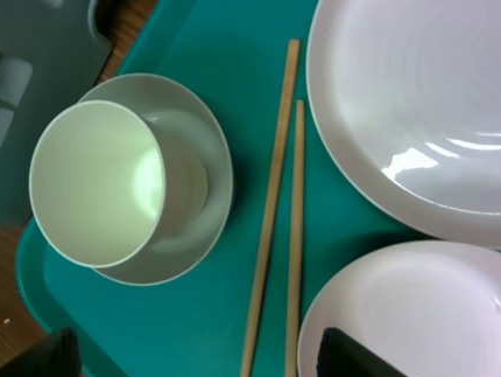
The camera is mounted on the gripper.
Prompt: To move the teal tray located at [160, 333] away from the middle of the image, do I slide it left or right?
Response: left

Prompt: If the hand sits mid-frame, which side of it, right or left, has less room to spare because of the teal tray located at [160, 333]?
Response: left

